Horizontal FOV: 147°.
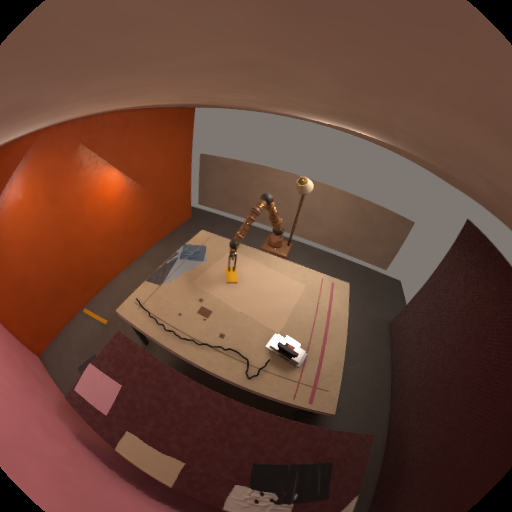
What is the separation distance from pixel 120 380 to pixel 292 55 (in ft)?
6.10

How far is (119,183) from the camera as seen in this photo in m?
2.14

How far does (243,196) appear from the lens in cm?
423.1

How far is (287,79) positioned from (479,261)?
244.1 cm

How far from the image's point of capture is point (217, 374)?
1307 mm

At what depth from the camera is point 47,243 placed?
1.34 m

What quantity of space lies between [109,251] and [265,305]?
2.34 m

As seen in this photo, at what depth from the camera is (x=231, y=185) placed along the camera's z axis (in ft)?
13.70

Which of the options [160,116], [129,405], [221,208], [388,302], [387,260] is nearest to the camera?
[129,405]

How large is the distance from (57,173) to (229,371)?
255.7 cm

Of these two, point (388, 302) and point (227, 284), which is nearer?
point (227, 284)

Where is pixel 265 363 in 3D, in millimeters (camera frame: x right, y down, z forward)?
(75, 852, 1429)

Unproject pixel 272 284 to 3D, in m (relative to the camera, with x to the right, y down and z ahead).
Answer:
(0.177, 0.306, 2.128)

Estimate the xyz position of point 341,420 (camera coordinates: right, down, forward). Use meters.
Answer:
(0.962, 1.851, 1.566)

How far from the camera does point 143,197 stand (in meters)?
2.69

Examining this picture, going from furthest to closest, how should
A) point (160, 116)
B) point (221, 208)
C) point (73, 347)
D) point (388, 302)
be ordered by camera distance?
point (221, 208)
point (388, 302)
point (160, 116)
point (73, 347)

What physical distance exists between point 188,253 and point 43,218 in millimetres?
1827

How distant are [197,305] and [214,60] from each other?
1804 mm

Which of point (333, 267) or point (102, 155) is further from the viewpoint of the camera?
point (333, 267)

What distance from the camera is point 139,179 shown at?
96.73 inches

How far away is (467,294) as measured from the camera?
1216 mm

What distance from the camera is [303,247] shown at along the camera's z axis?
4013 millimetres

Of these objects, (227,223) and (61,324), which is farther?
(227,223)
